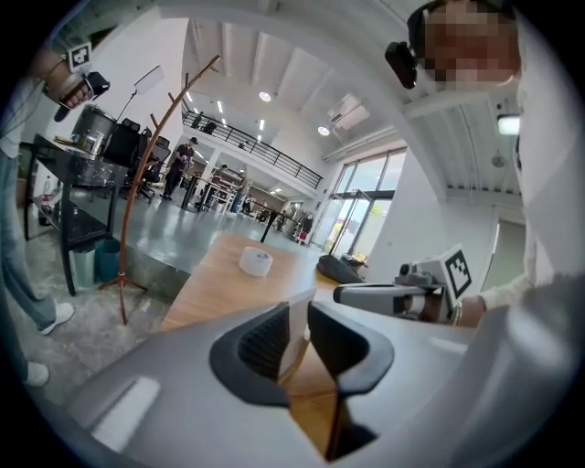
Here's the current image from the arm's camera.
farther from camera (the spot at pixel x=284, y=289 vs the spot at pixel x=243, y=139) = The spot at pixel x=243, y=139
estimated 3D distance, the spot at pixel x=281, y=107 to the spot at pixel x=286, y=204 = 4.47m
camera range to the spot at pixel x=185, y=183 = 4.77m
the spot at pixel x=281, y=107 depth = 4.66m
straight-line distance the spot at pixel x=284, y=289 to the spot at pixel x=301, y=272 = 0.26m
